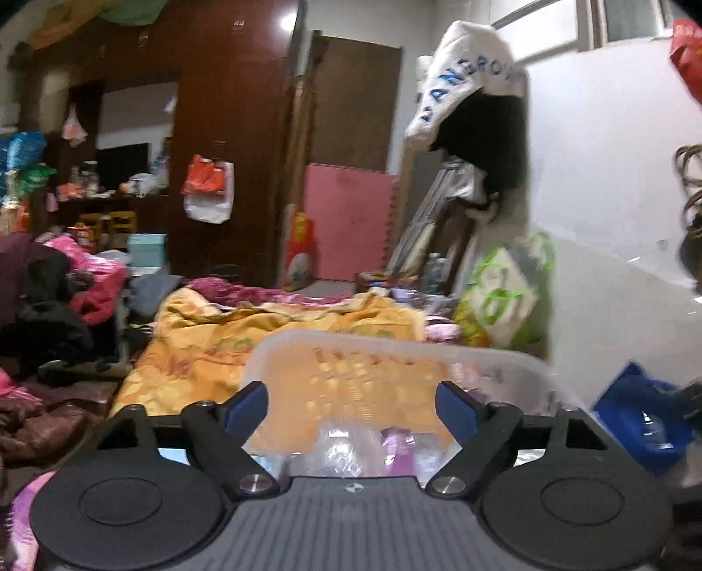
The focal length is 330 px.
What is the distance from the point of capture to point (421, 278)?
1680 millimetres

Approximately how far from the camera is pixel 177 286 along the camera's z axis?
1208 millimetres

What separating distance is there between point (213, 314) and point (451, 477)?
1.042 meters

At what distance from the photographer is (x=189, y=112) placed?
1.723 meters

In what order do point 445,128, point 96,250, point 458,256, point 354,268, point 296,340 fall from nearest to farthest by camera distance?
point 296,340 < point 445,128 < point 458,256 < point 96,250 < point 354,268

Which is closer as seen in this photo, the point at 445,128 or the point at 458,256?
the point at 445,128

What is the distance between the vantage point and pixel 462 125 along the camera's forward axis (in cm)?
96.1

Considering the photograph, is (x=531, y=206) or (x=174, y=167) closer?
(x=531, y=206)

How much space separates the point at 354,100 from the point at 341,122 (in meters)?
0.224

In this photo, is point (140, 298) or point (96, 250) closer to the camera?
point (140, 298)

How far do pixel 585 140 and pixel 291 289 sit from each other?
213.6 centimetres

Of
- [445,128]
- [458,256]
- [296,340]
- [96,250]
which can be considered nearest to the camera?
[296,340]

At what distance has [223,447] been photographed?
7.3 cm

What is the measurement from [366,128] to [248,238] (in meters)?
1.307

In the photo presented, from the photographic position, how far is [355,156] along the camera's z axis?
96.76 inches

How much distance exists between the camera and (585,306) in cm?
76.6

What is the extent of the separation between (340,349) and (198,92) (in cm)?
230.7

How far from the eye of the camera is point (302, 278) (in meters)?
2.501

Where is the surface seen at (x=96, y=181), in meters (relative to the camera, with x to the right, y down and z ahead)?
(-2.130, -1.092, 1.934)

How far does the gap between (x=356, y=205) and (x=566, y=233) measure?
189.4cm

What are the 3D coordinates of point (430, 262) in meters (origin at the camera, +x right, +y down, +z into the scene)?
(0.380, -0.244, 1.559)

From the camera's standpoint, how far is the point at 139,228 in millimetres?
2006

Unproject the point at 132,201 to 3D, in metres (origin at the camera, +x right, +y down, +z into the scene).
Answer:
(-1.625, -0.825, 1.922)
